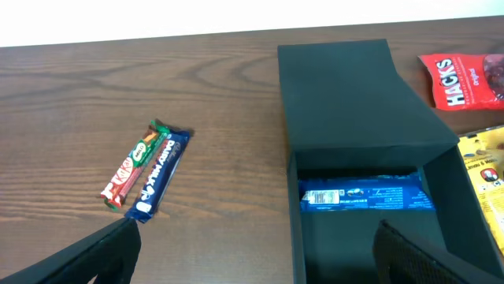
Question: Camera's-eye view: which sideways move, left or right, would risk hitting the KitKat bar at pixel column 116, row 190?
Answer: left

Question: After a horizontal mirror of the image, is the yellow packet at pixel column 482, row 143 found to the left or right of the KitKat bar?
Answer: left

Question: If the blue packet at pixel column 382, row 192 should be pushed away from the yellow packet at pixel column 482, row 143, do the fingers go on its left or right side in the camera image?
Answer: right

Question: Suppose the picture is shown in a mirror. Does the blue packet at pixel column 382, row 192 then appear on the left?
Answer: yes

